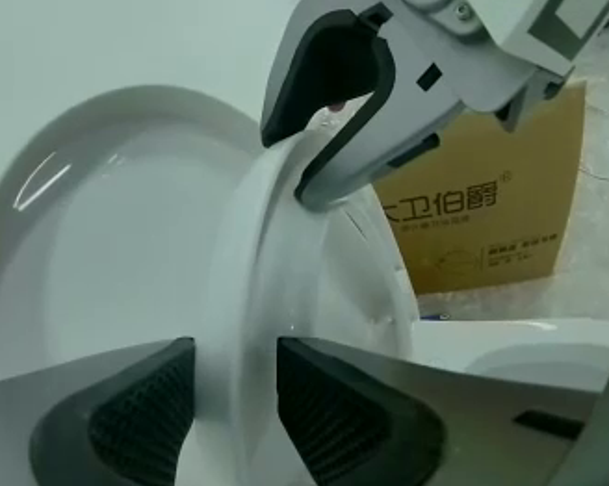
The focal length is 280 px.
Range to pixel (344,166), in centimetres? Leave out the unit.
12.7
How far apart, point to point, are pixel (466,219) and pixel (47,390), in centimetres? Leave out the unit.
87.3
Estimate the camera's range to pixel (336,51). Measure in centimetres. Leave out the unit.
13.6
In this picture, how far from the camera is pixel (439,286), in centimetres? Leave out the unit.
97.7
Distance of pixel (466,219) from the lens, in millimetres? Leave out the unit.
753
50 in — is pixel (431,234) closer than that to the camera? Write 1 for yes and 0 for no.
1
